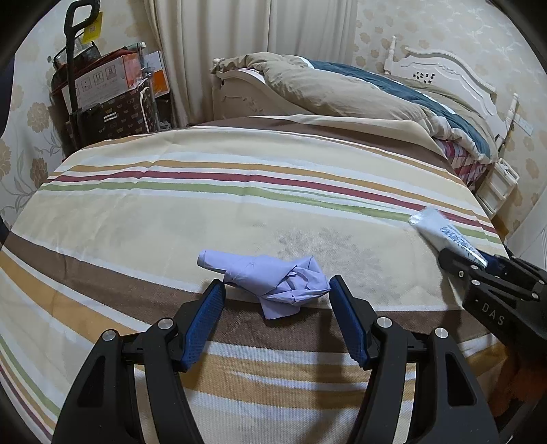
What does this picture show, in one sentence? Black gripper fingers reach toward a crumpled lilac object on a striped surface, with a bed in the background.
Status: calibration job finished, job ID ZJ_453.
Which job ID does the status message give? ZJ_453
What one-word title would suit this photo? Grasping
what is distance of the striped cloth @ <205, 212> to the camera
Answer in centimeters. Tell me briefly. In this image, the depth of the striped cloth @ <205, 212> is roughly 16.9 cm.
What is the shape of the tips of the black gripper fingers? Narrow and tapered
